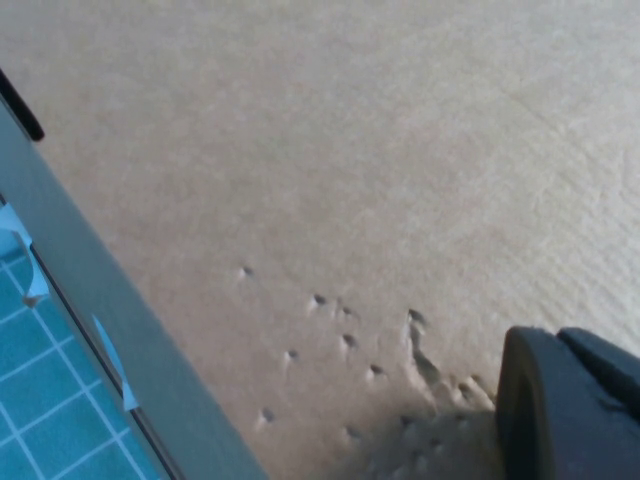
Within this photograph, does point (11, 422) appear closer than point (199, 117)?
No

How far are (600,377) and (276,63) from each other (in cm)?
12.2

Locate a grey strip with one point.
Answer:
(90, 320)

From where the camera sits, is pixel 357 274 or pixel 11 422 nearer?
pixel 357 274

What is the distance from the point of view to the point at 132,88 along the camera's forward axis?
0.167 metres

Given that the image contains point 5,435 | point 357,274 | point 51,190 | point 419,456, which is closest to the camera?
point 419,456

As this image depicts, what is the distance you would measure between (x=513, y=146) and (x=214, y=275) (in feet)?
0.290

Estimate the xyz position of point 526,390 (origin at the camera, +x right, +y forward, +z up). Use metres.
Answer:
(0.033, 0.098, -0.023)

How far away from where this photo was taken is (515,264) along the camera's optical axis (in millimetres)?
144

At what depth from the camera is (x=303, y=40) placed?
7.22 inches

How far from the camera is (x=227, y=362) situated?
0.124 metres

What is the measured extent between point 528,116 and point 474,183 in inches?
1.28

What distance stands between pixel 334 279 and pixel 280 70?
0.233ft

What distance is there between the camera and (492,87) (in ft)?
0.586

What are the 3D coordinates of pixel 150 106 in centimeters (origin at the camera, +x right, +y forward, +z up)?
(-4.6, 16.3, 3.7)

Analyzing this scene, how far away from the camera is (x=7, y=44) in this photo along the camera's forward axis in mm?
174

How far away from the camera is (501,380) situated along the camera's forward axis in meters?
0.116

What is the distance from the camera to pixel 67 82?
0.167m
